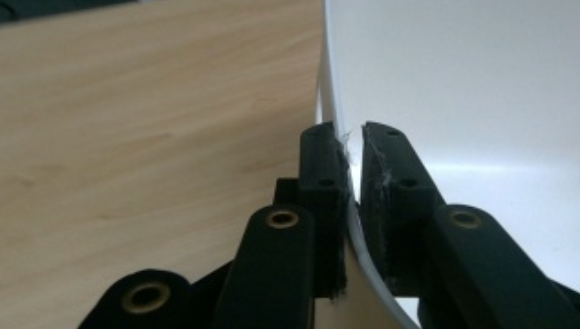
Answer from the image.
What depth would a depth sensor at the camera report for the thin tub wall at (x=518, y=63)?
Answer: The thin tub wall at (x=518, y=63) sits about 0.227 meters away.
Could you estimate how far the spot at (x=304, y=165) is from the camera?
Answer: 0.091 meters, roughly.
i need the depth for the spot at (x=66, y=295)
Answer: The spot at (x=66, y=295) sits about 0.219 meters away.
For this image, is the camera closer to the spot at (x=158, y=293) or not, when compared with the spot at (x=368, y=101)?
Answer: Yes
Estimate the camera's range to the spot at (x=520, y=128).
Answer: Maybe 0.253 meters.
